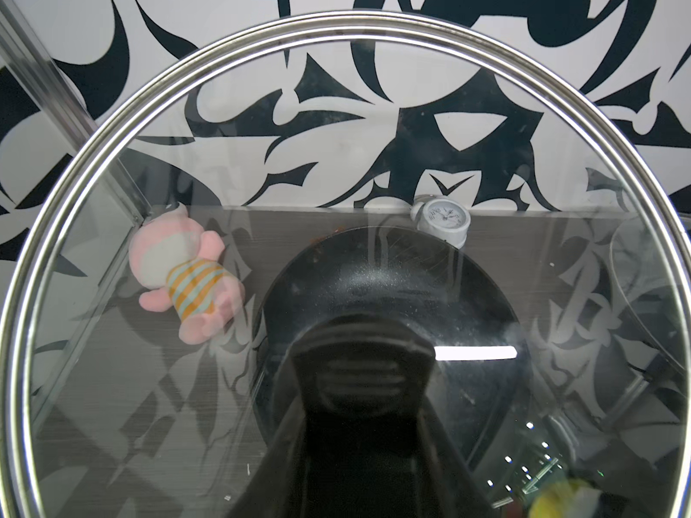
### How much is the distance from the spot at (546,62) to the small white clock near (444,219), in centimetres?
24.8 centimetres

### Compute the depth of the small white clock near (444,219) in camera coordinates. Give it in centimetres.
49.6 centimetres

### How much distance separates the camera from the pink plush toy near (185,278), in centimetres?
41.8 centimetres

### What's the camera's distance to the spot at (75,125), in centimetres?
44.4 centimetres

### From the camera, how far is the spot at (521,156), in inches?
19.8 inches

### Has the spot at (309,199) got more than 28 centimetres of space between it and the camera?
yep

